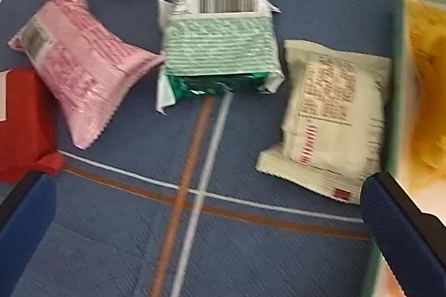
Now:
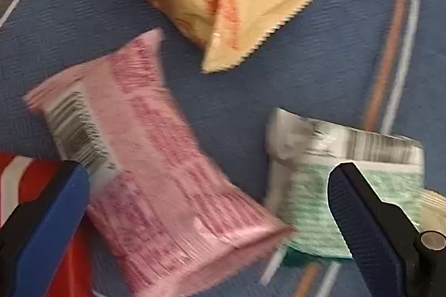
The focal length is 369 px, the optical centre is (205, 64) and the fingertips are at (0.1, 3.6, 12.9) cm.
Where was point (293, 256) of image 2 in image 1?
[179, 87]
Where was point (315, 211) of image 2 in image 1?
[179, 46]
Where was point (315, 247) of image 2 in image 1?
[183, 69]
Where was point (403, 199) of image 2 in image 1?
[253, 34]
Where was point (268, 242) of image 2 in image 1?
[146, 65]
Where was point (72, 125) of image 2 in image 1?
[32, 34]
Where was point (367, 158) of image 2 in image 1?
[217, 11]
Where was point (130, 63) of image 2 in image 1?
out of view
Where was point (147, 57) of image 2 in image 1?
out of view
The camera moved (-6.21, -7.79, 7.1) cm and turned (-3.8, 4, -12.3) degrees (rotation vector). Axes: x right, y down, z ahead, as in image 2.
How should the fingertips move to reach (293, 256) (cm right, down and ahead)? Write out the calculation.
Match in image 1: (179, 87)
Lens distortion: too large to triangulate
Estimated depth ≈ 12.0 cm
Right of the camera ≈ 3.3 cm
Down from the camera ≈ 7.1 cm
Offset = (right, down, depth) - fingertips = (3.3, 7.1, 12.0) - (0.1, 3.6, 12.9) = (3.2, 3.5, -0.9) cm
Would closing now pinch that exact spot? no
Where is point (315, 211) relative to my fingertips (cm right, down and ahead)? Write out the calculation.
Match in image 1: (179, 46)
Lens distortion: large, but it mostly cancels out here
With the camera's turn undone = (179, 46) rotated by (3.8, -4, 12.3) degrees = (160, 13)
Shift in y = 13 - 211 = -198 px
Pixels from centre = 13 - 64 = -51 px
Depth = (focal length · move down - pixels from centre · move ahead) / shift = (369 · (-7.79) - (-51) · 7.1) / (-198) = (-2874.51 - (-362.1)) / (-198) = -2512.41 / (-198) = 12.7 cm
Right of the camera ≈ 4.2 cm
Down from the camera ≈ 5.5 cm
Offset = (right, down, depth) - fingertips = (4.2, 5.5, 12.7) - (0.1, 3.6, 12.9) = (4.1, 1.9, -0.2) cm
Would closing now pinch that exact spot? maybe
